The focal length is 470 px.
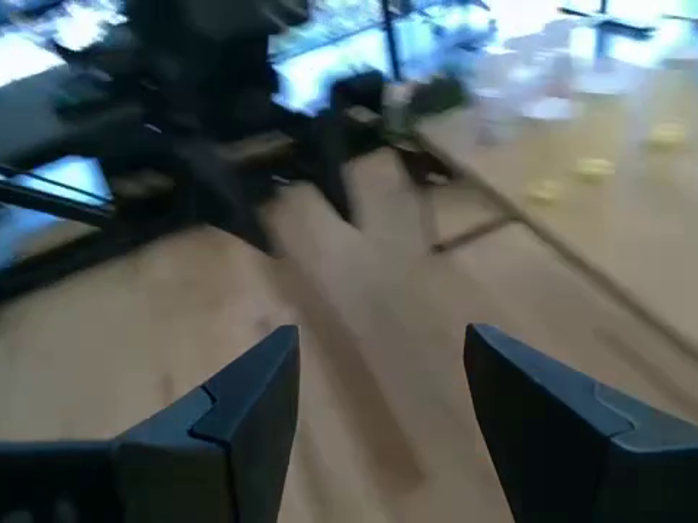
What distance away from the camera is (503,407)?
3.40 inches

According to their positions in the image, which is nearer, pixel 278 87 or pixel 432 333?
pixel 278 87

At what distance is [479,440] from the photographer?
350 mm

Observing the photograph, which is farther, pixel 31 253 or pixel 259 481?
pixel 31 253

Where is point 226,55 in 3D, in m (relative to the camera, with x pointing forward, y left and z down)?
(0.282, 0.074, -0.123)

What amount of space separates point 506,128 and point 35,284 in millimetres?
609

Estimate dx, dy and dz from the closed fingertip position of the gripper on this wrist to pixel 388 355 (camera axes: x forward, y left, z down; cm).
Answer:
(31.4, -2.6, 6.5)

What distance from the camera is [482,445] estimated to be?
1.137 ft

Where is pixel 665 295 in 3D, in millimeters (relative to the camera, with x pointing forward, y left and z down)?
(233, -157, 17)

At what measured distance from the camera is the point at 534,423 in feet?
0.25

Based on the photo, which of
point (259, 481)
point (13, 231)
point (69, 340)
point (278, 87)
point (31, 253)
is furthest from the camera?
point (13, 231)

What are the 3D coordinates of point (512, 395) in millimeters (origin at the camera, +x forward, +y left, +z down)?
(83, -29, 24)

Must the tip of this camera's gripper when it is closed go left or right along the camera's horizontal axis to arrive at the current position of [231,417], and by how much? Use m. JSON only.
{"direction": "left", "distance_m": 0.026}

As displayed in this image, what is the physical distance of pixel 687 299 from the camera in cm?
22.9

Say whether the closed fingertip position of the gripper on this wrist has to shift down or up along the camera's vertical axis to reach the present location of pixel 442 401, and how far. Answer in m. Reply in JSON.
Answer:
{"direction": "down", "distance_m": 0.094}

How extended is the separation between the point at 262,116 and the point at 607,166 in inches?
8.99

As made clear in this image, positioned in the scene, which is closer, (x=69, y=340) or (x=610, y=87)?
(x=610, y=87)

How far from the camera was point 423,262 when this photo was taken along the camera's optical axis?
19.64 inches

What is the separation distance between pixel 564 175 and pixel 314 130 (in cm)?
17.3

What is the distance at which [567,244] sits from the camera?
273 millimetres

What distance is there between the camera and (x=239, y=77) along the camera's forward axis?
286mm

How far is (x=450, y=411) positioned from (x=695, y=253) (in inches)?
7.95

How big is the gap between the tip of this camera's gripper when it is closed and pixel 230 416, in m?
0.05

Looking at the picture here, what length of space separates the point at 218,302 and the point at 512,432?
1.550 feet

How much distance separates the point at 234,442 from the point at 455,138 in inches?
14.30

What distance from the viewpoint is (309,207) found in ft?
2.04

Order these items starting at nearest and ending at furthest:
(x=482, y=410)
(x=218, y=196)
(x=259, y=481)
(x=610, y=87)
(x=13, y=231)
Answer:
(x=259, y=481), (x=482, y=410), (x=218, y=196), (x=610, y=87), (x=13, y=231)
